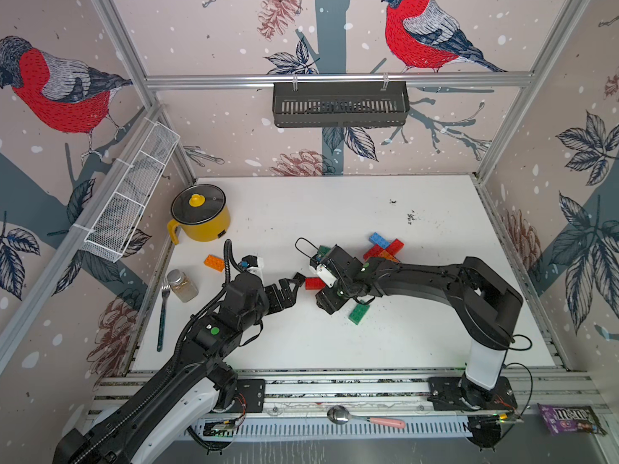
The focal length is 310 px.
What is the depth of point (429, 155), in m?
1.21
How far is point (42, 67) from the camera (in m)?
0.63
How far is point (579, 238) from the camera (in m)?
0.77
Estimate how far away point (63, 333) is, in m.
0.67
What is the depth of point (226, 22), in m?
0.86
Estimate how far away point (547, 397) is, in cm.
75.3
